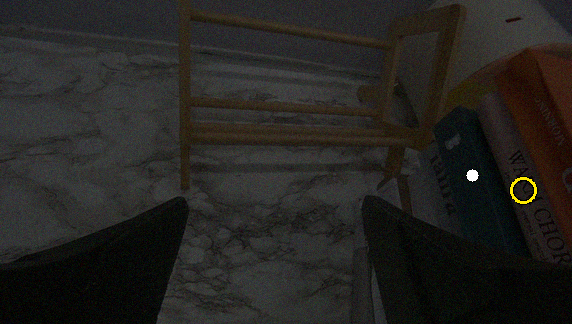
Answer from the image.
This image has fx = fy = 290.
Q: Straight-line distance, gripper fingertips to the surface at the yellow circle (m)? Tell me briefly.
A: About 0.199 metres straight-line.
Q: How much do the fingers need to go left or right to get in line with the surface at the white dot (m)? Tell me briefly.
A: Roughly 0.172 metres to the right.
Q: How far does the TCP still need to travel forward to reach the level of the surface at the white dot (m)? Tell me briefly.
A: 0.076 metres along the approach axis.
